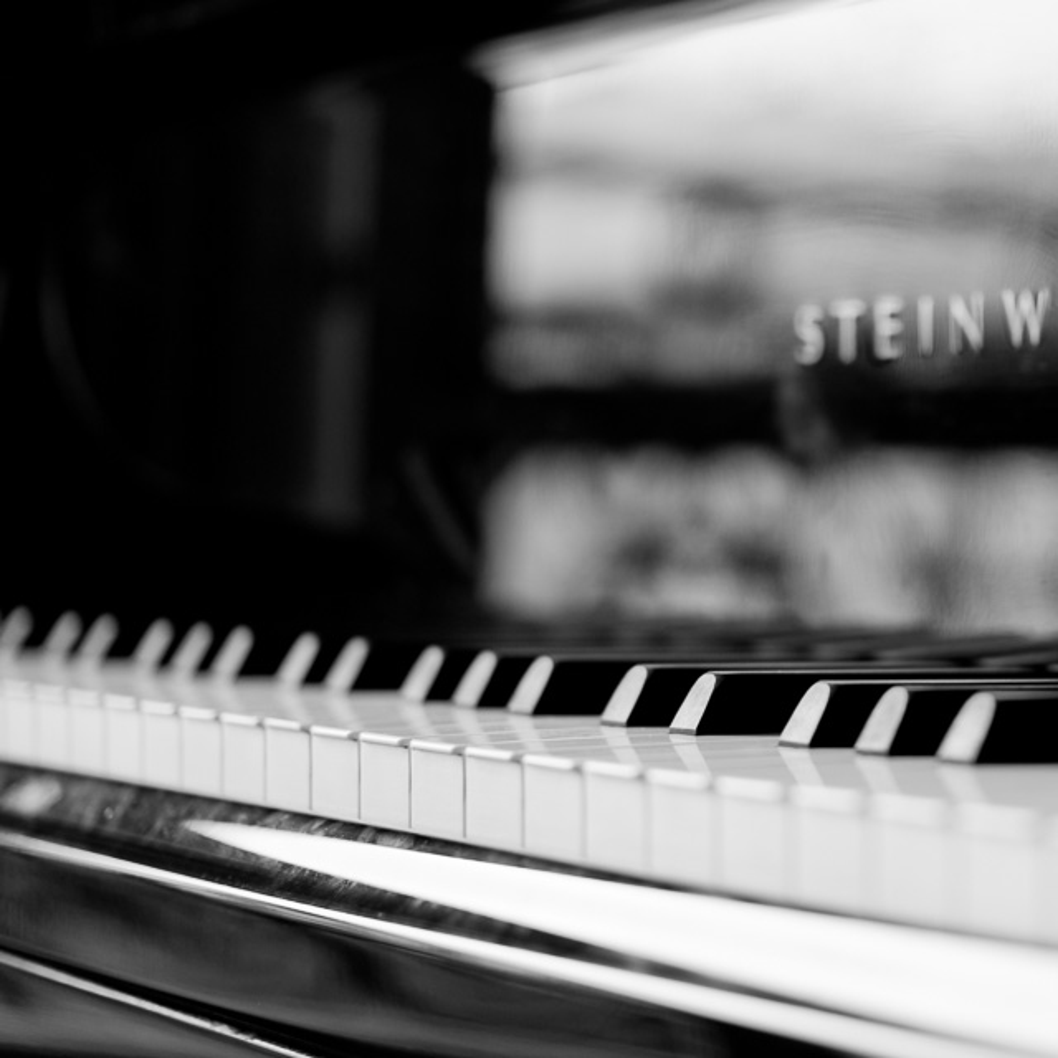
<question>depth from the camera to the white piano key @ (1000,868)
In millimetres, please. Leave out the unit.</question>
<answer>468</answer>
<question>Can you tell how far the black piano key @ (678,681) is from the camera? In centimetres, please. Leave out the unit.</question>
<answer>62.9</answer>
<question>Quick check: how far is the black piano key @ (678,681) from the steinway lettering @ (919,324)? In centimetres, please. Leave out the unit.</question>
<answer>15.5</answer>
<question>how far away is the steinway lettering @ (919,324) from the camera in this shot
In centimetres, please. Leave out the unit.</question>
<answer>73.0</answer>
